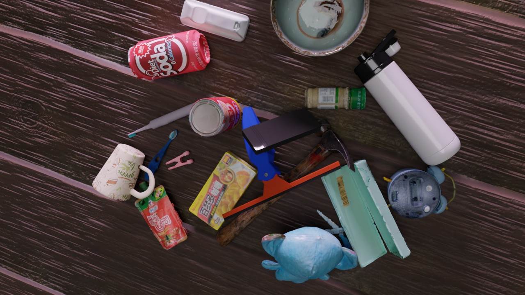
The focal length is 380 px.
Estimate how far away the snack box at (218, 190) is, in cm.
77.1
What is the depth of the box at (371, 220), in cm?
68.9
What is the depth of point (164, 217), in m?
0.783
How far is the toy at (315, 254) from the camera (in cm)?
71.9
